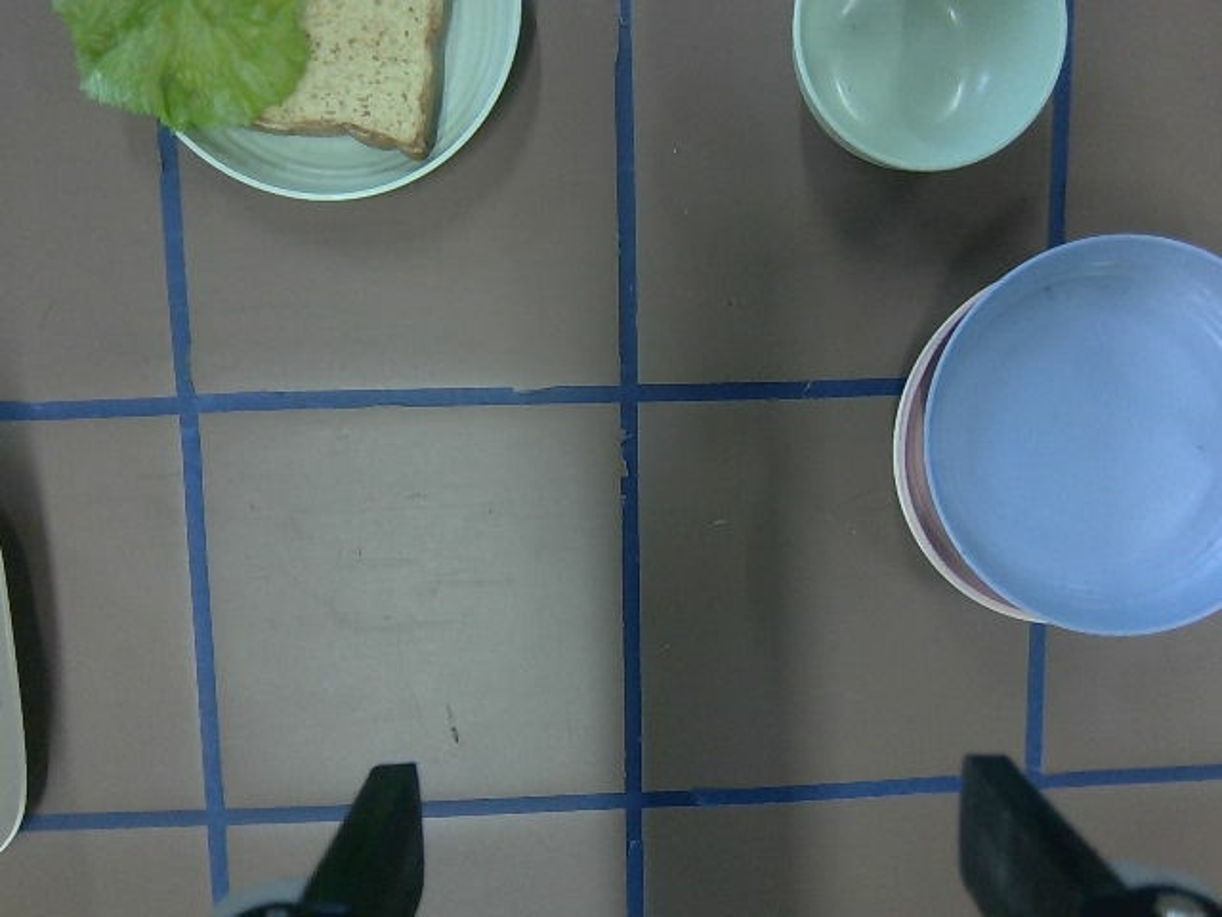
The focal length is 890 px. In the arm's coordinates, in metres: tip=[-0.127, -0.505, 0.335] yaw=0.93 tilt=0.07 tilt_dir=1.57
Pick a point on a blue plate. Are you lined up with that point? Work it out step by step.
Blue plate: at (1075, 405)
Where the gripper would land: (607, 521)
Error right in the picture ≈ 0.267 m
Error up in the picture ≈ 0.059 m
Picture right, in the arm's axes = (cos(yaw), sin(yaw)) = (cos(0.93), sin(0.93)) = (0.598, 0.802)
Picture up, in the arm's axes = (-sin(yaw), cos(yaw)) = (-0.802, 0.598)
Move = error right × picture right + error up × picture up = 0.267 × (0.598, 0.802) + 0.059 × (-0.802, 0.598) = (0.112, 0.249) m
Goal = tip + move = (-0.127, -0.505) + (0.112, 0.249) = (-0.015, -0.256) m
Distance to move = √(0.112² + 0.249²) = 0.273 m
Lined up (within 0.02 m)? 0.273 ≥ 0.02, so no
